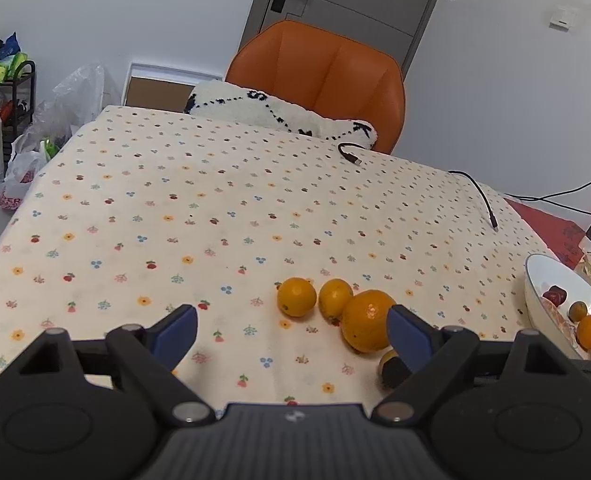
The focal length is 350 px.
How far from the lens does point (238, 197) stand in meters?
0.32

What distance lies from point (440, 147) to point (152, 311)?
4.998ft

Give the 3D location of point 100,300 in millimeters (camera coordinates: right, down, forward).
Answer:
(-116, 37, 183)

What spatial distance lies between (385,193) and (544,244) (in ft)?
1.13

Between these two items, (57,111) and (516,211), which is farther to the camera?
(57,111)

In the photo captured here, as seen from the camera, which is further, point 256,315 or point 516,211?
point 516,211

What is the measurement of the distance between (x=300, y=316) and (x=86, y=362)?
0.495 ft

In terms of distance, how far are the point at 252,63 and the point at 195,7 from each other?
817 mm

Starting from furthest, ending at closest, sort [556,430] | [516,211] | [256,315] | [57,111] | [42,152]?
[57,111]
[42,152]
[516,211]
[256,315]
[556,430]

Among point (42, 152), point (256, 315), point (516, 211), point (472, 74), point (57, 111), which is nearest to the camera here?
point (256, 315)

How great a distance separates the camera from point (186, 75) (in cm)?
146.5

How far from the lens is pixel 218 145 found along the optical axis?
0.40m

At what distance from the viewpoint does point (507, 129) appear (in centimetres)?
109.2

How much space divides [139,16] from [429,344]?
1.71 meters

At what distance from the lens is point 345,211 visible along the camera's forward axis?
0.36m

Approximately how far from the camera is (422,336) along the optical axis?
109 millimetres

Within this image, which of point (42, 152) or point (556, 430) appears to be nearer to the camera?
point (556, 430)

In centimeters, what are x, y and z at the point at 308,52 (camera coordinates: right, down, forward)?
(3.6, -51.0, 85.6)

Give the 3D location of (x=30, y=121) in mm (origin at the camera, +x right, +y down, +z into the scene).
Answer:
(-1334, -581, 1307)

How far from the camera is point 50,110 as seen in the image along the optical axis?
3.778ft

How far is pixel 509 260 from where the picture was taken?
40.7 centimetres

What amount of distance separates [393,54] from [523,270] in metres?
1.61

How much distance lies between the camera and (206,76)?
149.6cm
